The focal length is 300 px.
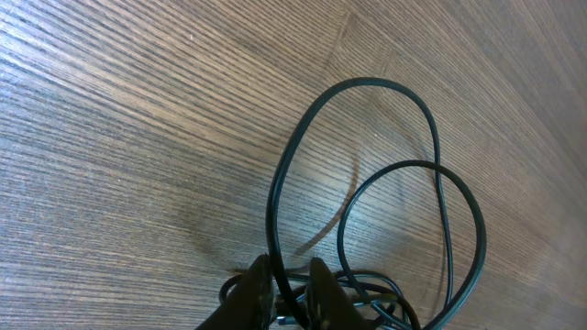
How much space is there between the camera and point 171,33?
0.390 feet

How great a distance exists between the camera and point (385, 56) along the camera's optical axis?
179 mm

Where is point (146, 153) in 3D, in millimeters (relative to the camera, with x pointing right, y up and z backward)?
(-59, 5, -119)

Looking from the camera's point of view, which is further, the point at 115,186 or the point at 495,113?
the point at 495,113

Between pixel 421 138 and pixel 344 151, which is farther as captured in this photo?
pixel 421 138

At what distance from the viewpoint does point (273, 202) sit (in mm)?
145

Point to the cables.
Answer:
(275,197)

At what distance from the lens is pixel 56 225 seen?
10.7cm

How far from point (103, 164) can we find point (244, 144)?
5.7cm

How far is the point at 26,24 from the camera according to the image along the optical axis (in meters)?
0.10

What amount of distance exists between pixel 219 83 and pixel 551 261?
422 mm

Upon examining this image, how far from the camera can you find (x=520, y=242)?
0.30 m

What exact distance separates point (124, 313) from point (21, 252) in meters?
0.04

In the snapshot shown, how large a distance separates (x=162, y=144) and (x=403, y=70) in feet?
0.49

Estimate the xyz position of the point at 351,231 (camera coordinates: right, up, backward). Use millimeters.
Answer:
(35, -40, -180)

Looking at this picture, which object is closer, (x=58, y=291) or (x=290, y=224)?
(x=58, y=291)

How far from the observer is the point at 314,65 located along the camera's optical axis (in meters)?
0.15

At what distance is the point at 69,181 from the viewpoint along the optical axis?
0.351 ft
